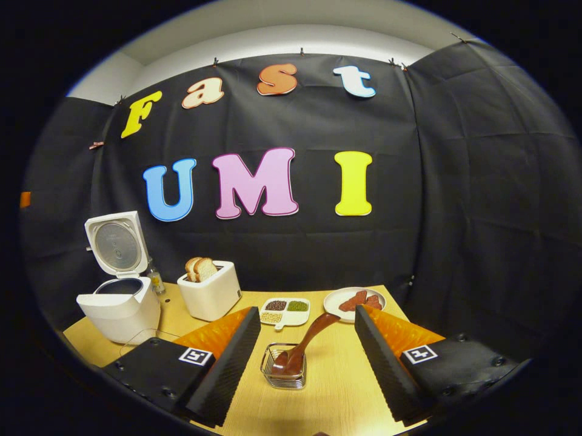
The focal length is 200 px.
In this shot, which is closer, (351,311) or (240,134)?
(351,311)

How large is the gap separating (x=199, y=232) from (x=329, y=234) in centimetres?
57.7

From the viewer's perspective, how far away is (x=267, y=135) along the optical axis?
0.757 meters

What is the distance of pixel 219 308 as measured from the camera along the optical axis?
522 mm

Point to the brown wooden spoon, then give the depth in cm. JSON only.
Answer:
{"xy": [320, 324], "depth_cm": 29.2}

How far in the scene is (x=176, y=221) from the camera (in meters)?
0.803

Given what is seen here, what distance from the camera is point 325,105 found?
73.3cm

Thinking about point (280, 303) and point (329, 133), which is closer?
point (280, 303)

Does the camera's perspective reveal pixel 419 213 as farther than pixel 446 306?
Yes

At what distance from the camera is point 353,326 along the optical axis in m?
0.449

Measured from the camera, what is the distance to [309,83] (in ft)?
2.361

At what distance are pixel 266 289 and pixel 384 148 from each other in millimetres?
909

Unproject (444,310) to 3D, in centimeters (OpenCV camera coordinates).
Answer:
(67.2, 46.8, 55.9)

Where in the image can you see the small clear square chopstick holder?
(284, 370)

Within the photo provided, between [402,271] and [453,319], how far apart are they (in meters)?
0.401

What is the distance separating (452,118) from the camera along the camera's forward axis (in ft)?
1.616

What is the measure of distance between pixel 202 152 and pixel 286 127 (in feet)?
1.299

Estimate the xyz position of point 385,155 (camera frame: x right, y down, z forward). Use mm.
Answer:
(419, -321, 754)

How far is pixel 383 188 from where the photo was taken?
2.529 feet
